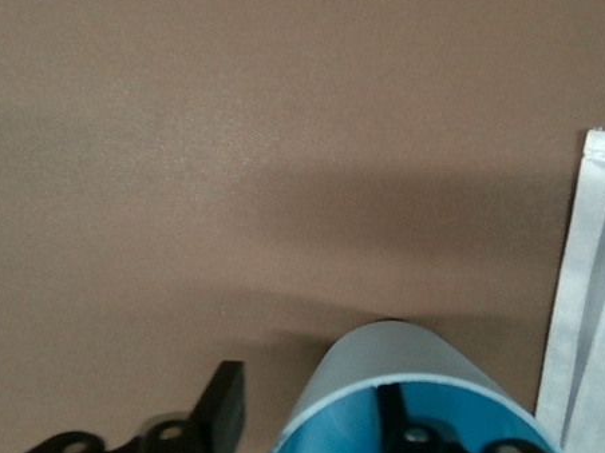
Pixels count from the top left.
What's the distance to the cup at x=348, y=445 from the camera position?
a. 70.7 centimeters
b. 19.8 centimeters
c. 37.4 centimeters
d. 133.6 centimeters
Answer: b.
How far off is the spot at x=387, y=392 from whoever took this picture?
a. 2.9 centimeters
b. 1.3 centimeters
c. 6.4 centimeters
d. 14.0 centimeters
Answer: d.
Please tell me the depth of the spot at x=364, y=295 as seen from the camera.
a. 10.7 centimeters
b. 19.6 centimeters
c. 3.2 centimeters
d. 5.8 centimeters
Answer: b.
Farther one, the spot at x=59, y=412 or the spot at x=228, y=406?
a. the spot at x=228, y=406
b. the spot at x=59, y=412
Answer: b.
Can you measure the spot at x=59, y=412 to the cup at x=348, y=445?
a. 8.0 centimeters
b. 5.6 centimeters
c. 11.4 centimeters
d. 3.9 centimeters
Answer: c.
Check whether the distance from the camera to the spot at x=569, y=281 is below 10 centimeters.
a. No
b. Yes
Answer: a.
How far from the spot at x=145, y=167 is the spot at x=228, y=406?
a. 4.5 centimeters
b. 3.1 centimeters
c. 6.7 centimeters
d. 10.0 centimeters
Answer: d.
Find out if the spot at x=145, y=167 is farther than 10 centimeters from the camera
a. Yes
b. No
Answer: a.
